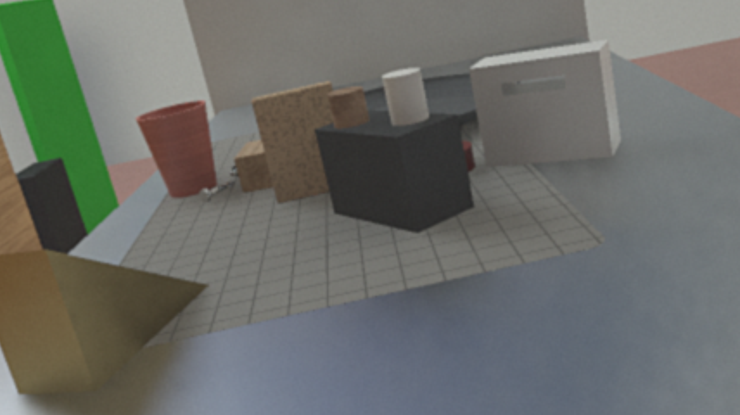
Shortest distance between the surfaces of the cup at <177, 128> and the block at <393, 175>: 19.8 centimeters
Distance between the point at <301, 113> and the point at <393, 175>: 15.5 centimeters
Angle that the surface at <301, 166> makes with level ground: 90 degrees
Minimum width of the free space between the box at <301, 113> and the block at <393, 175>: 4.4 centimeters
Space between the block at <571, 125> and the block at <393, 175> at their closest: 7.3 centimeters
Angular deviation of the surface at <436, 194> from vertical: 0 degrees
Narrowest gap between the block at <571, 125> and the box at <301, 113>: 11.3 centimeters
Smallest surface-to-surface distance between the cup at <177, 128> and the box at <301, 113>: 10.7 centimeters
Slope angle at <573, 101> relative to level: 90 degrees
